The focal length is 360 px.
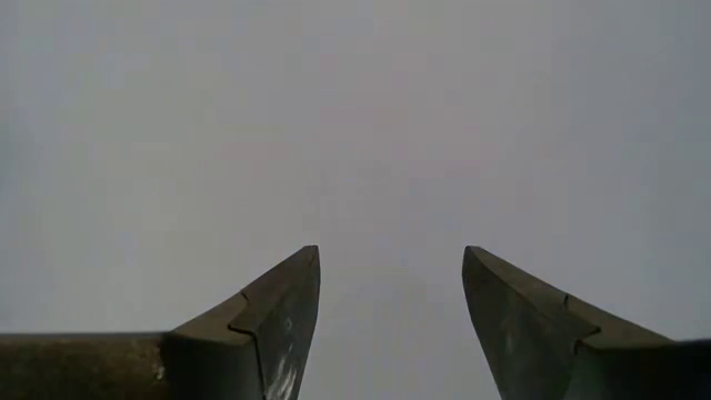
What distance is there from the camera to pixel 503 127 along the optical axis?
201 millimetres

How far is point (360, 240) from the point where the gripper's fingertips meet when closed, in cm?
10.5

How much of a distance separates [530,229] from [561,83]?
8.2 cm

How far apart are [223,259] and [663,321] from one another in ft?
0.81

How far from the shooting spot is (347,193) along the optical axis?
8.51 inches

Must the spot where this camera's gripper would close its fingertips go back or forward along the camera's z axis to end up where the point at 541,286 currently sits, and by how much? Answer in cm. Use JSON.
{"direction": "back", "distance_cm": 3.1}

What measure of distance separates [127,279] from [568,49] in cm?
31.0

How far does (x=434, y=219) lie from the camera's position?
0.673 feet

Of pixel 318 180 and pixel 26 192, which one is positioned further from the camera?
pixel 26 192

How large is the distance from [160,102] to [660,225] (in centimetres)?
30.8

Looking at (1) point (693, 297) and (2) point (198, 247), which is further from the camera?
(2) point (198, 247)

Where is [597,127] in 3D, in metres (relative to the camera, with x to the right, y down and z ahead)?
(0.127, -0.040, 0.191)

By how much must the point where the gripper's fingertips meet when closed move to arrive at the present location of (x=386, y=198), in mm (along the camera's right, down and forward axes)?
(4, -20, 102)

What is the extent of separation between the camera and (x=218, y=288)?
0.752 feet

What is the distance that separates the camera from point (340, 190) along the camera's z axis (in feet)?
0.71

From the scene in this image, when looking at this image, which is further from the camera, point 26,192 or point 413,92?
point 26,192

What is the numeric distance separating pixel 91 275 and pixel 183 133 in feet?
0.39

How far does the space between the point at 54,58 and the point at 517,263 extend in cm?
34.7

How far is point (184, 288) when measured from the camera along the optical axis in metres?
0.23

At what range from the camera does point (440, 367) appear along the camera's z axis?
200mm

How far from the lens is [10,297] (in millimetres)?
261

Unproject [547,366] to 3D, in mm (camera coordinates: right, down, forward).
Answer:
(34, 30, 66)

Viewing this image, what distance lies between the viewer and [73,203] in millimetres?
254

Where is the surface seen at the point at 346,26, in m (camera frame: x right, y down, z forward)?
(-0.009, -0.108, 0.222)

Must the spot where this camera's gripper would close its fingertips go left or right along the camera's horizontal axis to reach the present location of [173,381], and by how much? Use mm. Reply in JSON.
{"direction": "left", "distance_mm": 30}
